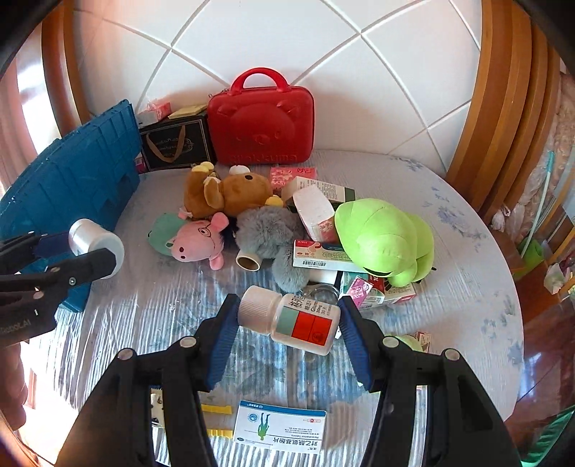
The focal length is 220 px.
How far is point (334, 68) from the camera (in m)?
0.512
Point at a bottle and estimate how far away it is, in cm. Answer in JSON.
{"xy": [304, 323], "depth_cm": 9.8}
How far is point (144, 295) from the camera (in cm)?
36.9
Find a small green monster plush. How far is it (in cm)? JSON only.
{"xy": [386, 240], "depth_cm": 24.9}
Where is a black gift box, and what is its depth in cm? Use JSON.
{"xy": [178, 143], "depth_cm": 59.0}
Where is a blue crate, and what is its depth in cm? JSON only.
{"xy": [106, 184], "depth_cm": 39.5}
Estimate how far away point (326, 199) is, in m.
0.352
